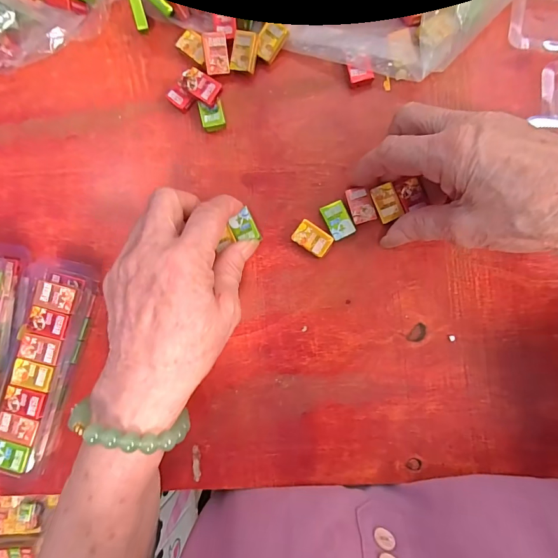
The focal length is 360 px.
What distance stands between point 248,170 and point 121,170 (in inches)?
3.78

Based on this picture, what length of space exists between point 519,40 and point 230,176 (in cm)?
22.2

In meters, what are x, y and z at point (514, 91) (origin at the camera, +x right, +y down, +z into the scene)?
(0.165, -0.131, 0.251)

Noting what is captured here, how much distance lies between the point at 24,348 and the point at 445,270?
283 mm

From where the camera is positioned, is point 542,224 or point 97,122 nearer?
point 542,224

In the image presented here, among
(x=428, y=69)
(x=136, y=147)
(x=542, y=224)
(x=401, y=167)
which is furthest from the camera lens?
(x=136, y=147)

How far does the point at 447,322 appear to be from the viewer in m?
0.25

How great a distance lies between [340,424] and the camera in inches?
9.76

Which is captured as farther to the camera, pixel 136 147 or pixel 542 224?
pixel 136 147

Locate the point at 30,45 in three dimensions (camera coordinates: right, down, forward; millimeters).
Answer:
(-190, -178, 274)

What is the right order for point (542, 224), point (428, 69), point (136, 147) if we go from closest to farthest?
point (542, 224) < point (428, 69) < point (136, 147)

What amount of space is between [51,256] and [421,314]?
27.1 cm

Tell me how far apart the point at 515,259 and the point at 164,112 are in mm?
274

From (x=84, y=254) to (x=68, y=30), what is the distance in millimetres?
171

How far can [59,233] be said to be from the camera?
0.27 metres

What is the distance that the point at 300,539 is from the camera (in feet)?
0.67

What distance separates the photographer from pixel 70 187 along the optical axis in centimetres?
27.4

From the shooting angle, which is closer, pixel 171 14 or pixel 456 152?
pixel 456 152

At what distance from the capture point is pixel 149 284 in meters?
0.19

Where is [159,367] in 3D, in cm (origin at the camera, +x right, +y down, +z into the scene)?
(-6.3, 4.6, 18.8)

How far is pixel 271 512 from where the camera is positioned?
22.8 cm

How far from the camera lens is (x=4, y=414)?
0.23 meters

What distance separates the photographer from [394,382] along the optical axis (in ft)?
0.81
